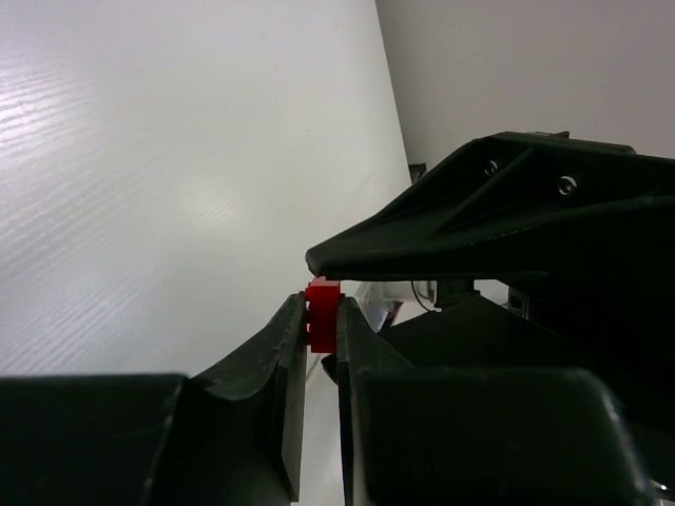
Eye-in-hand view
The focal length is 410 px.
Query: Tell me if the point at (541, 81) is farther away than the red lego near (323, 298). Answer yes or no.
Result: yes
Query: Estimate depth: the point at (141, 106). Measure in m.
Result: about 0.287 m
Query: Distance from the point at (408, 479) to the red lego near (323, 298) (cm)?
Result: about 10.9 cm
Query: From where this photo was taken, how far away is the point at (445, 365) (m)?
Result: about 0.136 m
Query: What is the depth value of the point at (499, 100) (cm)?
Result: about 74.3 cm
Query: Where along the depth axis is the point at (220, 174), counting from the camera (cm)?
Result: about 35.4 cm
